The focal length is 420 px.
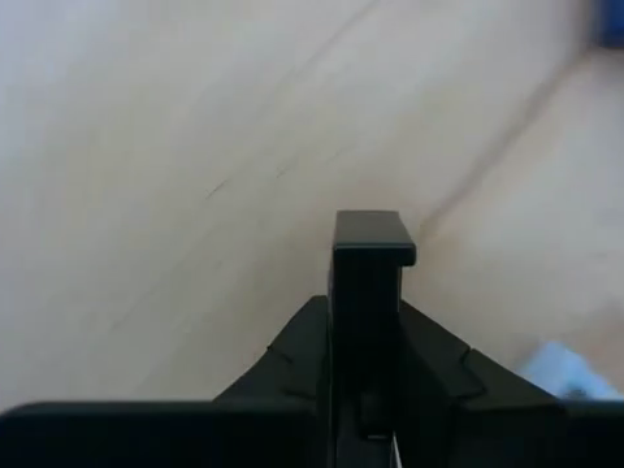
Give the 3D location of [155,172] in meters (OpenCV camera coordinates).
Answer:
(-0.046, -0.018, 0.125)

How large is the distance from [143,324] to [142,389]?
2.1 centimetres

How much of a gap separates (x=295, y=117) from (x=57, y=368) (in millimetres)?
105

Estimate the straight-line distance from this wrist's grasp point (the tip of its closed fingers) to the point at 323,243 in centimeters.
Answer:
2.7

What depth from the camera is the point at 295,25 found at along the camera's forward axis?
0.123m

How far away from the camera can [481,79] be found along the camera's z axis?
125mm

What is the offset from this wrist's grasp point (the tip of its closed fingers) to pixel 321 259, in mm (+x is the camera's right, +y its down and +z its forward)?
(-9, -12, 19)

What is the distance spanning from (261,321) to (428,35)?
99mm

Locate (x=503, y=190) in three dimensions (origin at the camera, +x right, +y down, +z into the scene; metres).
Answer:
(0.058, -0.013, 0.127)

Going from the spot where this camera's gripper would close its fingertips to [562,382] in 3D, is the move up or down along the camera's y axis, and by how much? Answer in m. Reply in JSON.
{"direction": "down", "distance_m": 0.023}

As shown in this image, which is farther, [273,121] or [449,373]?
[273,121]

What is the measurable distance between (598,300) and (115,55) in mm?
164

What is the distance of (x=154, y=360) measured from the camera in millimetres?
130

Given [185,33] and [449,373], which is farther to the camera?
[185,33]

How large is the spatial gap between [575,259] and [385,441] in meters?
0.087

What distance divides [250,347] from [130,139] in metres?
0.072

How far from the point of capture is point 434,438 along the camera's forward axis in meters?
0.066

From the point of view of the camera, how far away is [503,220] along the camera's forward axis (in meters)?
0.127

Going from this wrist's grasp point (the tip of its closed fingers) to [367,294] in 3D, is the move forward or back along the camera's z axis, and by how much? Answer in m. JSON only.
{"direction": "back", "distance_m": 0.030}

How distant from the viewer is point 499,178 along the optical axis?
0.127 metres

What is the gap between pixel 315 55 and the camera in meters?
0.124

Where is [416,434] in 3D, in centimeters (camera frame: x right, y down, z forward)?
(1.9, 3.6, 7.4)

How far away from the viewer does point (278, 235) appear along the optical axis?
127 mm

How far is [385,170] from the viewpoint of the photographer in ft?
0.415
